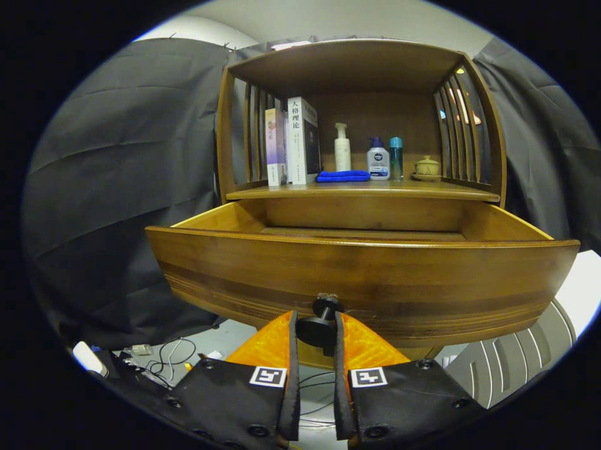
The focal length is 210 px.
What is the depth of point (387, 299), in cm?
14.9
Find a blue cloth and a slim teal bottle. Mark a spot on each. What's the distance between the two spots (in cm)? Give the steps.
Blue cloth: pixel (350, 175), depth ≈ 51.5 cm
Slim teal bottle: pixel (395, 142), depth ≈ 50.2 cm
Gap in the image plane ≈ 18.0 cm
Depth gap = 51.5 - 50.2 = 1.3 cm
Straight-line distance = √(gap in the image plane² + depth gap²) = √(18.0² + 1.3²) = 18.0 cm
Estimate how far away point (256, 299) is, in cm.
19.0
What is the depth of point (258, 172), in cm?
52.5
